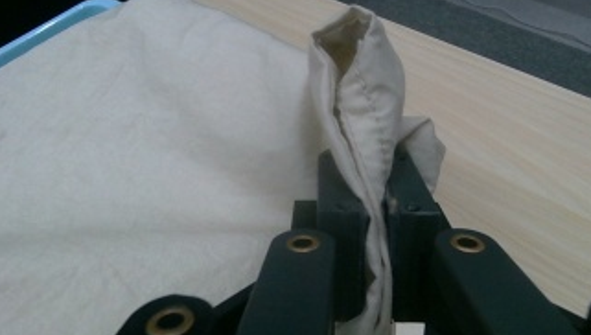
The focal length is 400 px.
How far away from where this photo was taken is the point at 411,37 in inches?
15.22

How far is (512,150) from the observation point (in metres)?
0.300

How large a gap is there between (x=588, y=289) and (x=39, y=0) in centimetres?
126.5

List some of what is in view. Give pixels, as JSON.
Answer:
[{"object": "beige cloth", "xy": [361, 98]}]

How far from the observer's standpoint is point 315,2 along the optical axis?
1.420ft

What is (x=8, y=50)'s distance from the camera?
28.2 cm

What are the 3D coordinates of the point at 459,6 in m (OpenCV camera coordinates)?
(0.649, -0.637, 1.513)

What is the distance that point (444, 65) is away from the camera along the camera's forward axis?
1.180 feet

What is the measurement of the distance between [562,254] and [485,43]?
52.70 inches

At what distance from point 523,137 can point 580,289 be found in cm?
12.2

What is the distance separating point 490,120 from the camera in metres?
0.318

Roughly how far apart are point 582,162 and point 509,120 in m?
0.062

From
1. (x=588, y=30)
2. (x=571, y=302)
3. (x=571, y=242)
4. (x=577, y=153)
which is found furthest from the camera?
(x=588, y=30)

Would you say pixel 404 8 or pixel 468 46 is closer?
pixel 468 46

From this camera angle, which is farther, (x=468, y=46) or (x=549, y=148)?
(x=468, y=46)

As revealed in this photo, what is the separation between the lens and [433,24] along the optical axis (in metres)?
1.455

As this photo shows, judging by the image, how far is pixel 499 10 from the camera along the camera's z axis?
148.3 centimetres

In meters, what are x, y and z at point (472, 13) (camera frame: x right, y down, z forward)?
(0.685, -0.595, 1.478)
